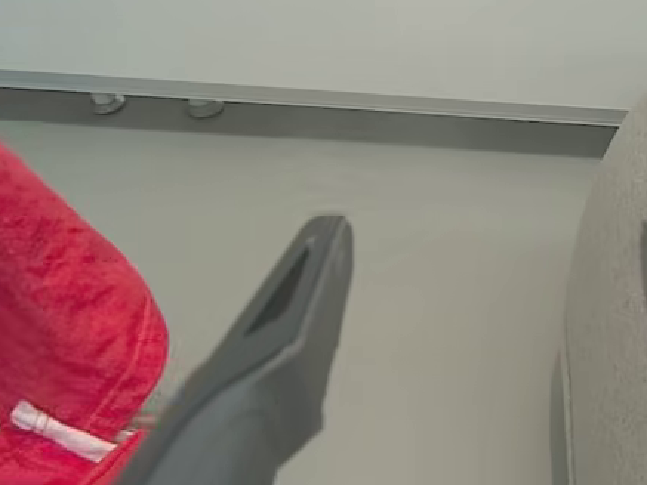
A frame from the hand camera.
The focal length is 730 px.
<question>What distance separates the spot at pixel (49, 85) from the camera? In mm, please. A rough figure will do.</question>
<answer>The range from the camera to the spot at pixel (49, 85) is 774 mm.</answer>
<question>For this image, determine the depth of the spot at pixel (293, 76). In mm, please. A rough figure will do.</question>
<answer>The z-distance from the camera to the spot at pixel (293, 76) is 707 mm.</answer>
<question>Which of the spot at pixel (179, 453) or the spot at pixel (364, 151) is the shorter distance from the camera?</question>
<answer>Between the spot at pixel (179, 453) and the spot at pixel (364, 151), the one that comes first in depth is the spot at pixel (179, 453).</answer>
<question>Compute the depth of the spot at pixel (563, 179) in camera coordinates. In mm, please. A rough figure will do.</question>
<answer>The spot at pixel (563, 179) has a depth from the camera of 708 mm.</answer>
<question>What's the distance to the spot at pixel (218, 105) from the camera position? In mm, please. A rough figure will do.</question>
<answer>The spot at pixel (218, 105) is at a depth of 822 mm.</answer>
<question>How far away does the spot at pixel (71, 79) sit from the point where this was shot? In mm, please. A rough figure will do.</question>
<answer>The camera sees the spot at pixel (71, 79) at a depth of 762 mm.</answer>
